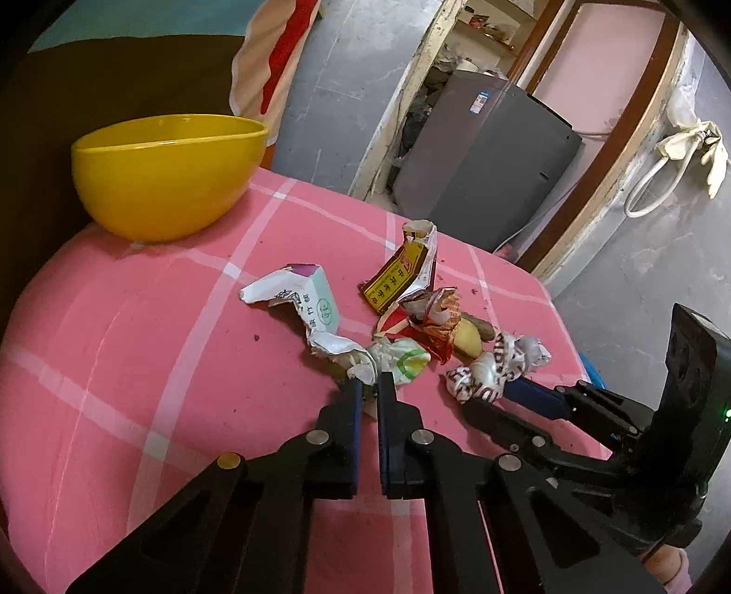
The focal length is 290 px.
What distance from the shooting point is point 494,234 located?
1.16 metres

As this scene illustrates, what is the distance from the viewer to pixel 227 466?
60mm

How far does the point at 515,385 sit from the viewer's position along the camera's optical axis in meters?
0.15

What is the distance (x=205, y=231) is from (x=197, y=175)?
53 mm

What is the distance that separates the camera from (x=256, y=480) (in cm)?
6.0

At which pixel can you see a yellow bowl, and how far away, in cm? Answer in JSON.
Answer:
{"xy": [165, 172], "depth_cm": 9.6}

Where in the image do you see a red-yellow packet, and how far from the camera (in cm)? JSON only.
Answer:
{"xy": [401, 274], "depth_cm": 16.3}

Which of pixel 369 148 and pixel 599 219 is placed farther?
pixel 599 219

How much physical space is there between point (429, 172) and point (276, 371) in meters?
1.19

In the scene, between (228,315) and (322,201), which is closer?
(228,315)

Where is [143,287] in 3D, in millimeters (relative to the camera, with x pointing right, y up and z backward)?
(-110, 6, -109)

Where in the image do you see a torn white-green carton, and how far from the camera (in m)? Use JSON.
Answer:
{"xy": [304, 297], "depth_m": 0.138}

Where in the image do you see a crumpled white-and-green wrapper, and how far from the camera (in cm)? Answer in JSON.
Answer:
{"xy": [397, 362], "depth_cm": 13.2}

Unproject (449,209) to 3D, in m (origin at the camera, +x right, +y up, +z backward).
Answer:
(0.337, 0.352, -1.072)

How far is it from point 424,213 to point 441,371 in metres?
1.05

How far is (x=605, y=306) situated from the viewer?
0.69 metres

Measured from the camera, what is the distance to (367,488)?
100 mm

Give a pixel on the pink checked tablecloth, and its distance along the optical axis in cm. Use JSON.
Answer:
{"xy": [132, 348], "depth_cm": 8.9}

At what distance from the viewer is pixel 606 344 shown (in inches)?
25.52

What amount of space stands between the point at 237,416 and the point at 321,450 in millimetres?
50

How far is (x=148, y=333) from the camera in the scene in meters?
0.10

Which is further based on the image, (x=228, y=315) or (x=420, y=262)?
(x=420, y=262)
